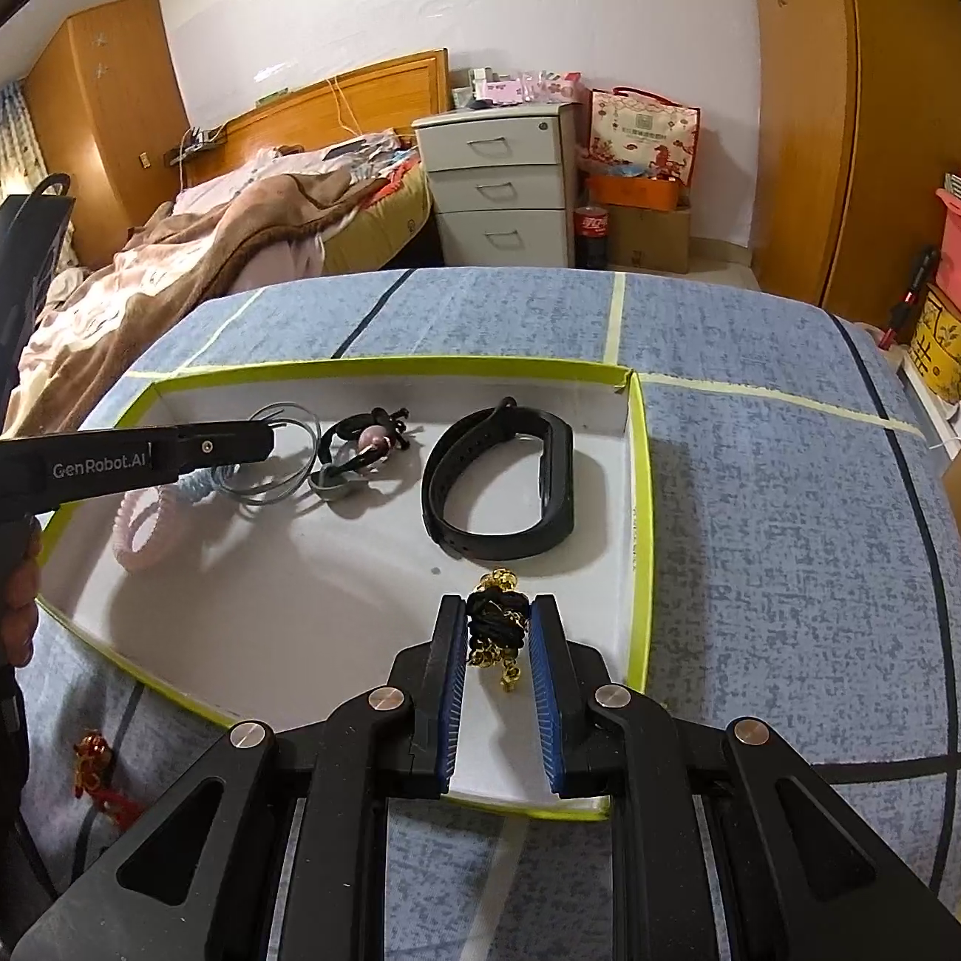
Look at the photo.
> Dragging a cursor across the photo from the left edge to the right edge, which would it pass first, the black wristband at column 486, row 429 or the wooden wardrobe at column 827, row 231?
the black wristband
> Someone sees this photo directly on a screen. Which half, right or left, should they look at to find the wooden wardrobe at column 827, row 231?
right
